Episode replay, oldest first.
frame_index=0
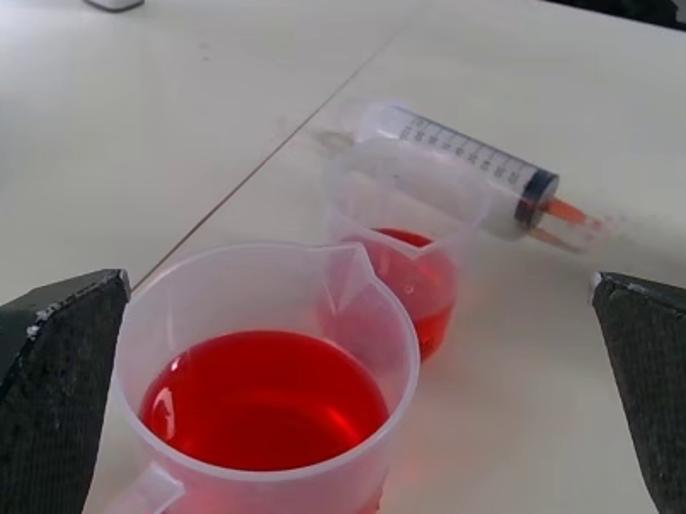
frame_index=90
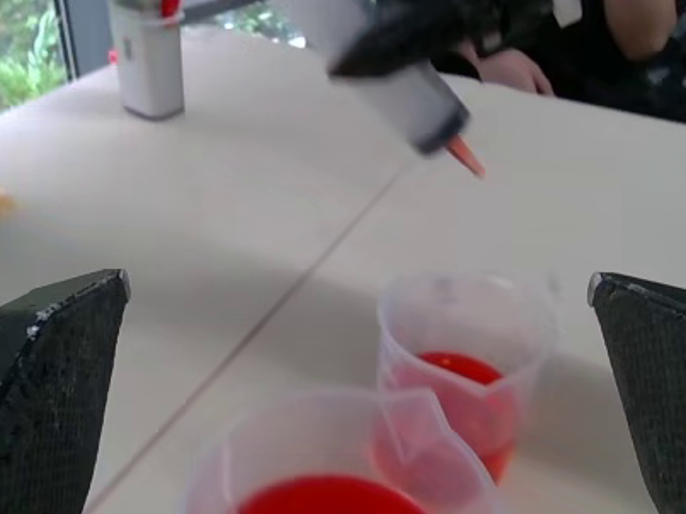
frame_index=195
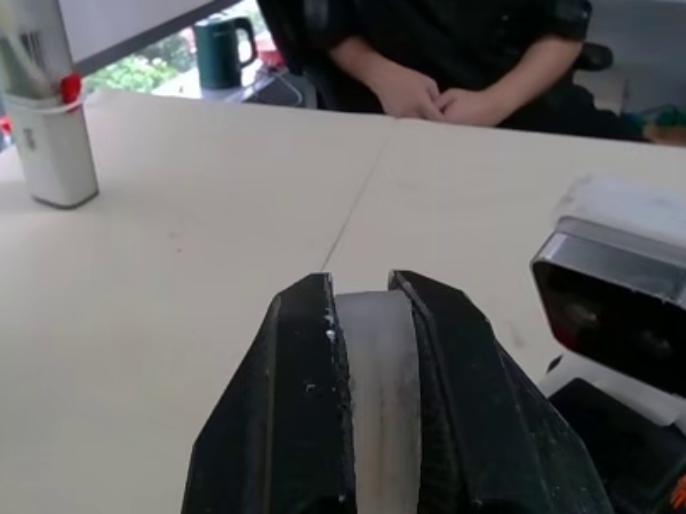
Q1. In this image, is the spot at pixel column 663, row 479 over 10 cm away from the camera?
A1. yes

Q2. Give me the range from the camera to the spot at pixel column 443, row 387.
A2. ~7 cm

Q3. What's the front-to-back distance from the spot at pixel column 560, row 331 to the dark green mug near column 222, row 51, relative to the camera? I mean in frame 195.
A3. ~121 cm

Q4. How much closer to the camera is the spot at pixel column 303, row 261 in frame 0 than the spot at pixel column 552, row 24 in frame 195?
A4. 79 cm

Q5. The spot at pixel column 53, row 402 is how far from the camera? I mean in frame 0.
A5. ~7 cm

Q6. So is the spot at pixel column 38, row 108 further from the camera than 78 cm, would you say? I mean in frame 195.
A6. no

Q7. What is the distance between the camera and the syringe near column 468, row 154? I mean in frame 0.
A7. ~41 cm

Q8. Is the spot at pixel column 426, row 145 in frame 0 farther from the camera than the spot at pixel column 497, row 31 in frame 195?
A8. no

